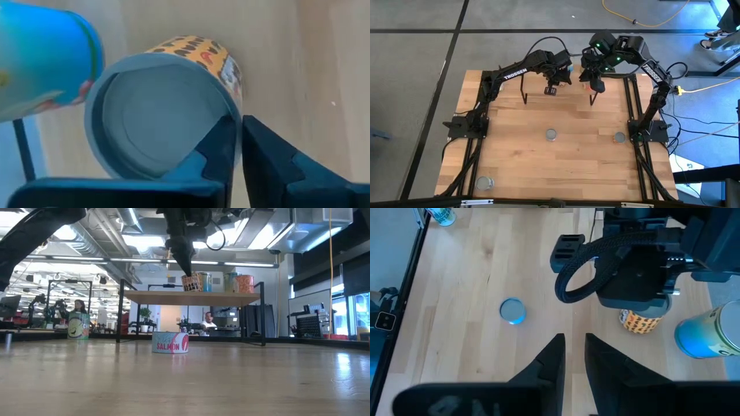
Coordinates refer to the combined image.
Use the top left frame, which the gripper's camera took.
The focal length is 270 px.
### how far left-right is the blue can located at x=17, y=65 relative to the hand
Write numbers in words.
Left: ten centimetres

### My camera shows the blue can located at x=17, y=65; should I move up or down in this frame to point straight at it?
Up

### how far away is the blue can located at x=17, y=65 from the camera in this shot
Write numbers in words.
Thirteen centimetres

